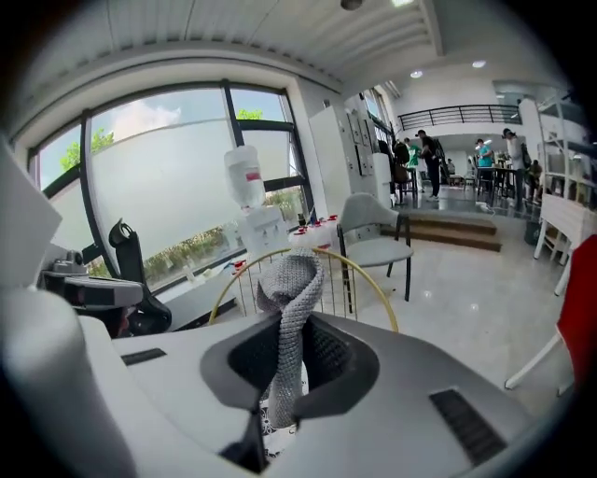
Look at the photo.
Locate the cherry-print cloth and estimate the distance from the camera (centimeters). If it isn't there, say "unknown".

unknown

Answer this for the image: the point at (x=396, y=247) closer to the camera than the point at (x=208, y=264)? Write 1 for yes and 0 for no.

1

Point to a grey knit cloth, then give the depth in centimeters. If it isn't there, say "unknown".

(x=287, y=308), 8.3 centimetres

